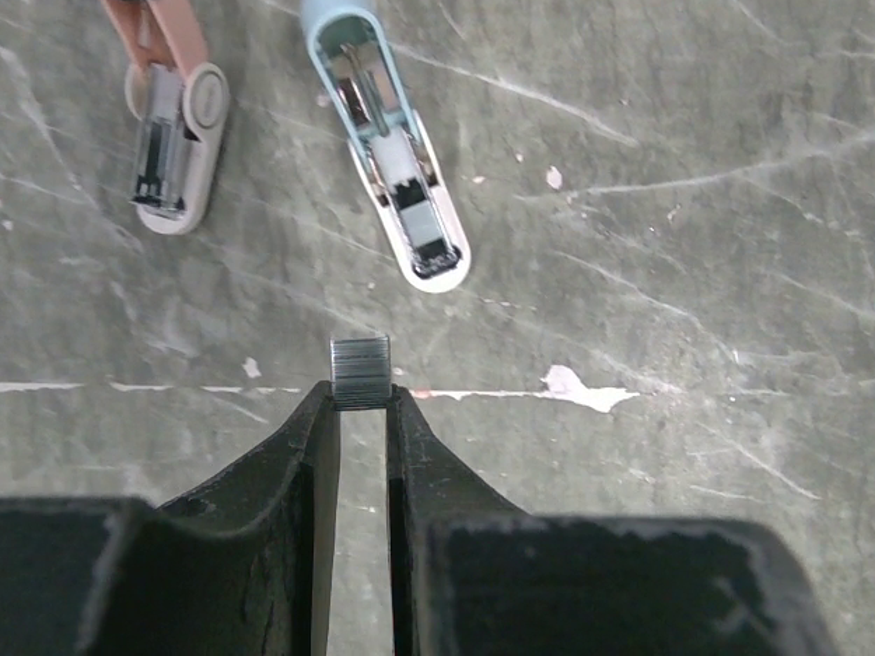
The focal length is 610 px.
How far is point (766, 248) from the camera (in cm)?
22.7
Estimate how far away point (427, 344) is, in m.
0.242
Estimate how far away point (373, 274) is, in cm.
24.2
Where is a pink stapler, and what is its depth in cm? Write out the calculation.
Pixel: (175, 86)
Opposite edges: (132, 110), (229, 94)
Apparent size = √((229 - 132)² + (110 - 94)²) = 98 px
True size ≈ 3.7 cm
Distance = focal length · true size / apparent size = 610 · 3.7 / 98 = 23.0 cm
